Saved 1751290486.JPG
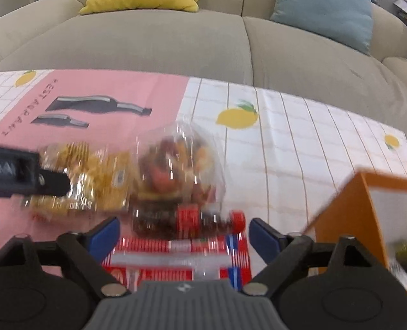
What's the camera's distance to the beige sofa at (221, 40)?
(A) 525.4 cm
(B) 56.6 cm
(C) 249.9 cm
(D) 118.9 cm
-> B
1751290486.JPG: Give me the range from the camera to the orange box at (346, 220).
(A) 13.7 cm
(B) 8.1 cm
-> A
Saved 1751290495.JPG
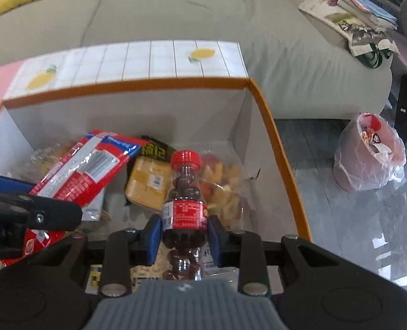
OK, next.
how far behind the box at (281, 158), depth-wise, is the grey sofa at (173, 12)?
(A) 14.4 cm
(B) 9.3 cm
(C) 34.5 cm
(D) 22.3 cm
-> C
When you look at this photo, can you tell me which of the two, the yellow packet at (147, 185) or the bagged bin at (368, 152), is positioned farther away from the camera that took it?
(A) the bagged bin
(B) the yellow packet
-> A
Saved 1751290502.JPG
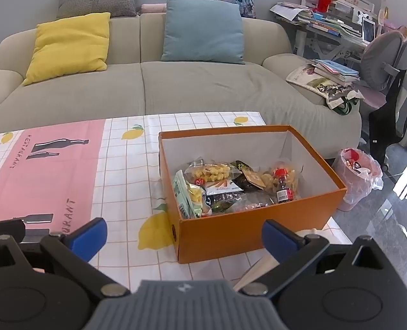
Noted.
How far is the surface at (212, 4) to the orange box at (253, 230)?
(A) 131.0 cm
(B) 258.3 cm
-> A
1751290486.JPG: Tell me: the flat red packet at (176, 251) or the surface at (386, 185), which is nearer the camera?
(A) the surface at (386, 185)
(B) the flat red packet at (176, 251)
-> A
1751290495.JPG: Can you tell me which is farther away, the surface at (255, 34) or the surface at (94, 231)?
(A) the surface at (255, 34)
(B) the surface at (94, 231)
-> A
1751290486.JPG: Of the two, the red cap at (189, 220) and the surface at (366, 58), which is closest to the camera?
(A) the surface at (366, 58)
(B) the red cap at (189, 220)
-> B
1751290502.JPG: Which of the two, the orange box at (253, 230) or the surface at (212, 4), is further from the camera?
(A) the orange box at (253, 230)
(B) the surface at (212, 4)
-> B
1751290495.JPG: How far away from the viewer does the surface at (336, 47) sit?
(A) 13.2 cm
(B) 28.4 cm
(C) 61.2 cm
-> C
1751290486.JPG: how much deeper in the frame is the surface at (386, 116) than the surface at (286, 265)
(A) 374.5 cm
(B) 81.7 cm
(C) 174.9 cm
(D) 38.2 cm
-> D
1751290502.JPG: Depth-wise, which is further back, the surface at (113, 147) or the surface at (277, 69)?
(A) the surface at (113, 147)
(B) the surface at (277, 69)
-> B
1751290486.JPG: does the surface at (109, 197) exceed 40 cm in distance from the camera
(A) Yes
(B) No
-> B
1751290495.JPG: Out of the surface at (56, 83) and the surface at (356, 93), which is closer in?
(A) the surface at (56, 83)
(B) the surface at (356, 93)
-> A
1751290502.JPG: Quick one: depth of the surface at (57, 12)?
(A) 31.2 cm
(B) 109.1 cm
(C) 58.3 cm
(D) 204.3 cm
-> B
